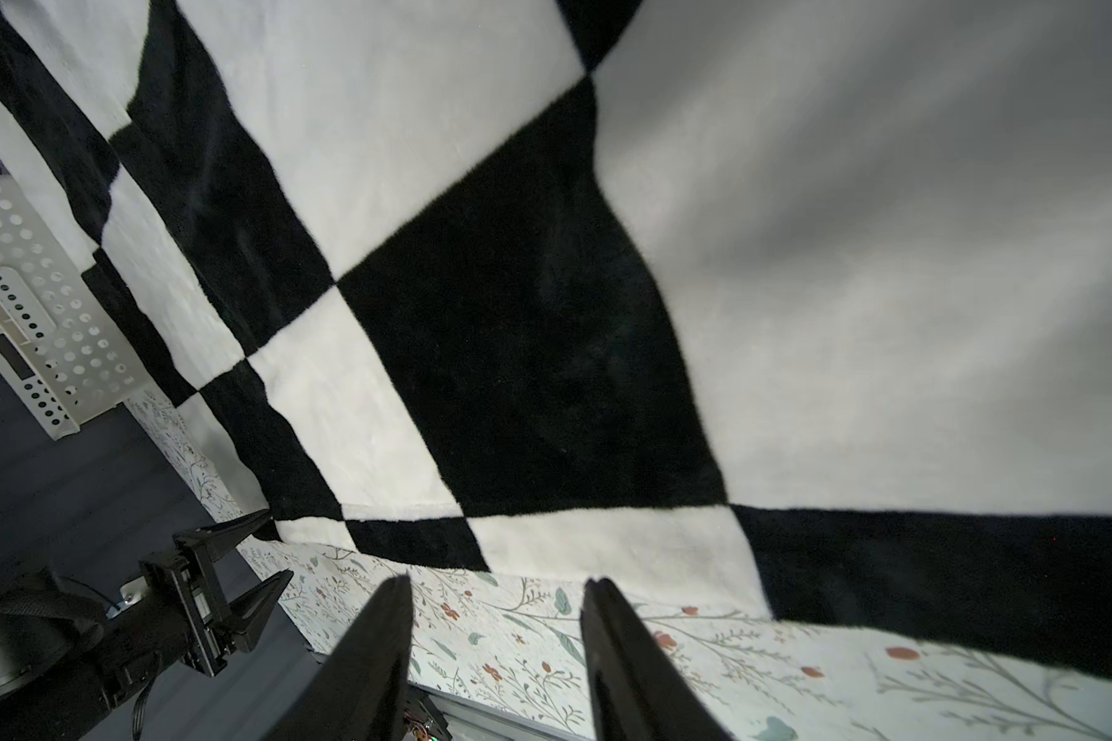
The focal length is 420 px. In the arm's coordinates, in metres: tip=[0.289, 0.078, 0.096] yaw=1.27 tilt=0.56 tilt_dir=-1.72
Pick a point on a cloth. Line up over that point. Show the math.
Cloth: pixel (644, 294)
Spot straight below the gripper: (626, 404)
Gap right in the image ≈ 0.000 m
Gap up in the image ≈ 0.042 m
Image right, in the arm's axes = (cos(yaw), sin(yaw)) = (cos(1.27), sin(1.27)) = (0.296, 0.955)
Image up, in the arm's axes = (-sin(yaw), cos(yaw)) = (-0.955, 0.296)
Move = gap right × image right + gap up × image up = 0.000 × (0.296, 0.955) + 0.042 × (-0.955, 0.296) = (-0.040, 0.012) m
New position = tip + move = (0.289, 0.078) + (-0.040, 0.012) = (0.249, 0.090) m
Distance to move = √((-0.040)² + 0.012²) = 0.042 m
Lined up already (within 0.02 m)? 0.042 ≥ 0.02, so no
